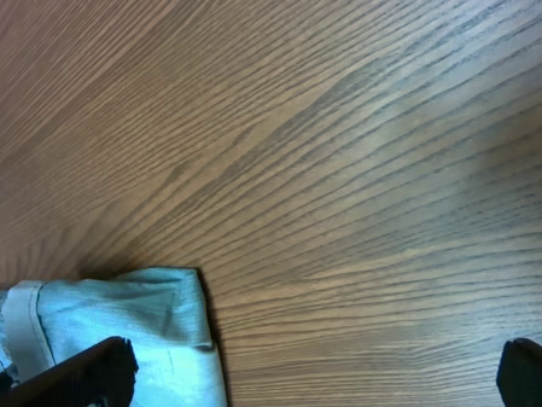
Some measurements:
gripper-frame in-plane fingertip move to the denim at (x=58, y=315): Left 23 centimeters, then down 15 centimeters
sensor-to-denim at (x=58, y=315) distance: 34 centimeters
